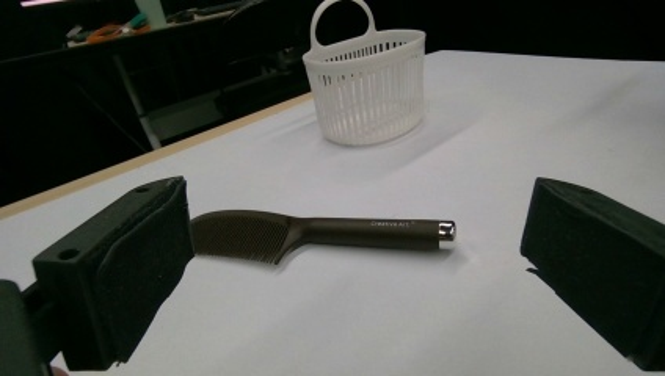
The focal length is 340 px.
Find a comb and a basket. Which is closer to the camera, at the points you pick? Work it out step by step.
Comb: at (253, 235), depth: about 25.5 cm
Basket: at (363, 69), depth: about 31.7 cm
Comparison: 25.5 < 31.7
Closer: comb
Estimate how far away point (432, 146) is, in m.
0.352
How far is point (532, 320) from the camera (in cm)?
17.5
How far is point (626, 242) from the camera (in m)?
0.064
